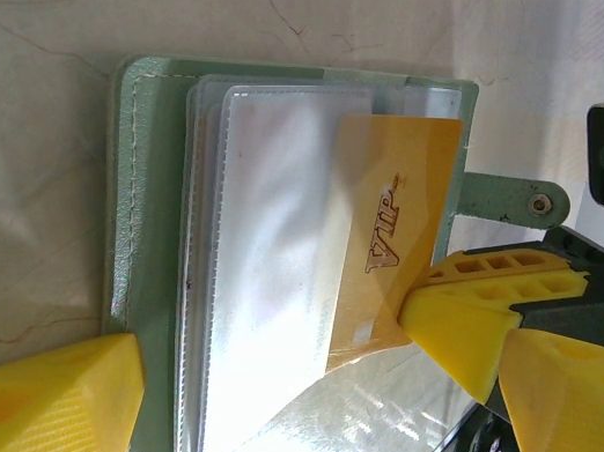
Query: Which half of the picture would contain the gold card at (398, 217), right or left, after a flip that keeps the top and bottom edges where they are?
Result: Left.
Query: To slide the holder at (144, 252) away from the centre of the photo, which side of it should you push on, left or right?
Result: Right.
